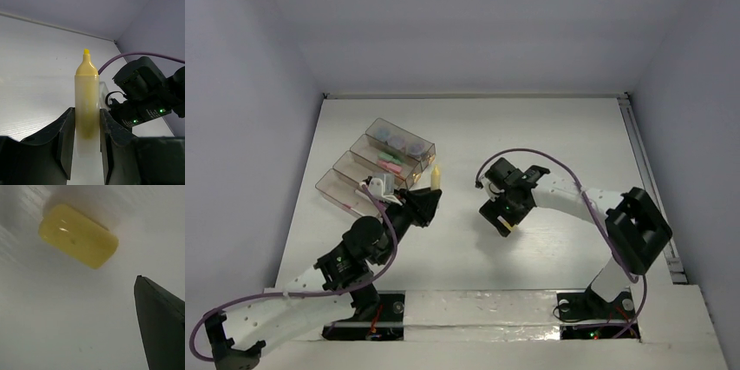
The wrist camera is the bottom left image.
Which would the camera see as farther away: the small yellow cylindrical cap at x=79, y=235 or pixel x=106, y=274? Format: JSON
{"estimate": "pixel x=106, y=274"}

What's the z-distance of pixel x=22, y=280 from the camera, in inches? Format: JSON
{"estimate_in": 7.7}

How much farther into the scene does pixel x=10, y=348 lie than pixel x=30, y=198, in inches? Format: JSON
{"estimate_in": 3.8}

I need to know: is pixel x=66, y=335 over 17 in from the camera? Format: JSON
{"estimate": false}

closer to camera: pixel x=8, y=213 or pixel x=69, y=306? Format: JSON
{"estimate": "pixel x=8, y=213"}

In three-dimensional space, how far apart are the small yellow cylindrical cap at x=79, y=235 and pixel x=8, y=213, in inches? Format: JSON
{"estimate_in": 1.7}

